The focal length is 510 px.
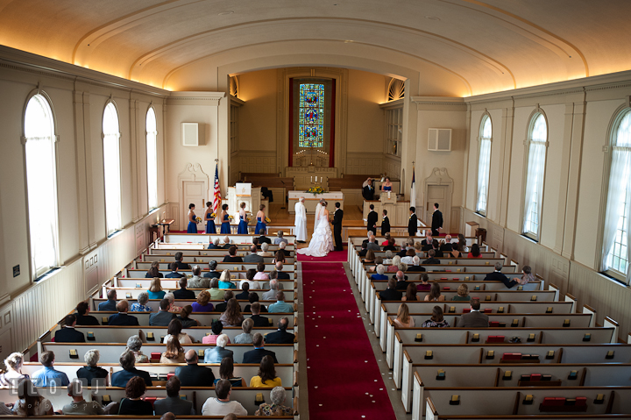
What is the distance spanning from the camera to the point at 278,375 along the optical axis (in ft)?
21.3

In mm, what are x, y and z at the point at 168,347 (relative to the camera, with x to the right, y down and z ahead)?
(-1849, 1733, 6418)

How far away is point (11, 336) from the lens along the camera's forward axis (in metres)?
8.35

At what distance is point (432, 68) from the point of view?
19.7 metres

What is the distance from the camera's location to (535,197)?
14156 mm

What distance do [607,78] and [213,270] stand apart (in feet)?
29.0

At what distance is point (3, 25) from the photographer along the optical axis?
820cm

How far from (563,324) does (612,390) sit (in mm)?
2745

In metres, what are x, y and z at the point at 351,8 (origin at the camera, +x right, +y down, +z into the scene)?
(0.93, -5.18, 13.09)

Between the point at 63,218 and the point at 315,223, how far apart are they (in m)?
8.61

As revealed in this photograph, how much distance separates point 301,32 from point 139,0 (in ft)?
23.7

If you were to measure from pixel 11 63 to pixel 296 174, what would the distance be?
18936mm

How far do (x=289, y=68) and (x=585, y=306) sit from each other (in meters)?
20.4

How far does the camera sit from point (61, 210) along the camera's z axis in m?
10.4

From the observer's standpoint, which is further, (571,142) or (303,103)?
(303,103)

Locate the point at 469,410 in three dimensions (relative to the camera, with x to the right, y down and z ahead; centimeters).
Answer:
(178, 233, 591)

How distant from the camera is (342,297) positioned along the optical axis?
1205 centimetres

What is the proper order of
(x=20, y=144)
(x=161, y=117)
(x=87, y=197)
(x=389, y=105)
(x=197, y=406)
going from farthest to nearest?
(x=389, y=105)
(x=161, y=117)
(x=87, y=197)
(x=20, y=144)
(x=197, y=406)

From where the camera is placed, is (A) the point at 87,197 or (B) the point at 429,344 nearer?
(B) the point at 429,344

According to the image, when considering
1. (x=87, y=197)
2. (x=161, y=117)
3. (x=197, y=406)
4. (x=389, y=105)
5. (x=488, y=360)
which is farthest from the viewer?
(x=389, y=105)

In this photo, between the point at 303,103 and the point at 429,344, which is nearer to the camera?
the point at 429,344

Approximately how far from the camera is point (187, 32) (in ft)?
46.8

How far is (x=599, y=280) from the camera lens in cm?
1057
